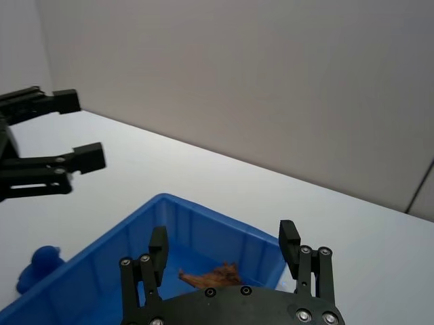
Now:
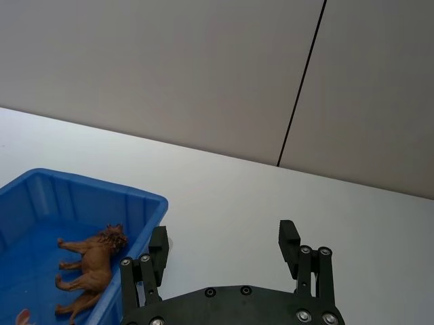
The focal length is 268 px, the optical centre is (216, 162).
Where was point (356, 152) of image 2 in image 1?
out of view
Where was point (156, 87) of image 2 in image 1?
[272, 115]
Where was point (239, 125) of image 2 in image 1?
[362, 162]
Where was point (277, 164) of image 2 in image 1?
[406, 211]
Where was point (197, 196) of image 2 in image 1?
[311, 238]
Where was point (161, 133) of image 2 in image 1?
[269, 161]
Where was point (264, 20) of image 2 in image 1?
[413, 46]
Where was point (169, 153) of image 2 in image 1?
[277, 184]
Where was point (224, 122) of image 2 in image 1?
[343, 157]
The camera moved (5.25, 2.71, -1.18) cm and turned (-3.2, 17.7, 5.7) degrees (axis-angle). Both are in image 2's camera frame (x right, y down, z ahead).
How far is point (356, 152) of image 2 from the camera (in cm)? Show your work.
In image 1: out of view, so can't triangulate
Depth ≈ 50.2 cm
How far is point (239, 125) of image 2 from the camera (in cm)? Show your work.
In image 1: (362, 162)
Lens distortion: small
Corrected for the turn = (362, 162) rotated by (3.2, -17.7, -5.7) degrees = (267, 139)
Disparity in x = 267 - 239 = 28 px
Pixels from centre = 267 - 216 = 51 px
Depth = (focal length × move right - pixels from centre × move ahead) / disparity = (268 × 5.25 - 51 × (-1.18)) / 28 = (1407 - (-60.18)) / 28 = 1467.18 / 28 = 52.4 cm
